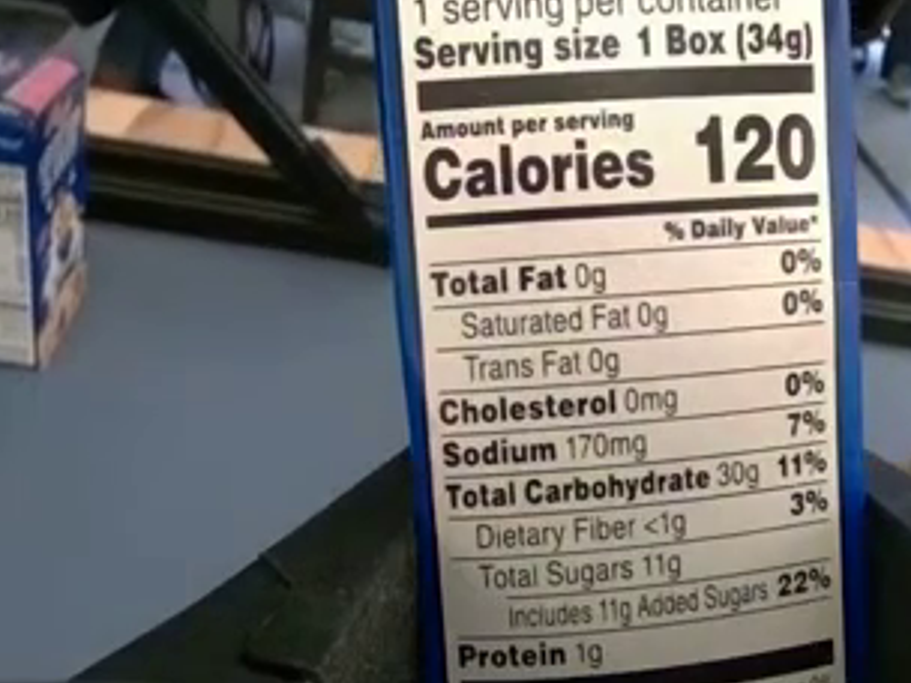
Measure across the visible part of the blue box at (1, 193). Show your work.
Real size ≈ 12.9 cm
Edge pixels: (1, 49), (1, 360)
Apparent size = 360 − 49 = 311 px
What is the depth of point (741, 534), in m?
0.084
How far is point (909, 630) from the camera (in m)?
0.081
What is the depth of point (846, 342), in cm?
8.5
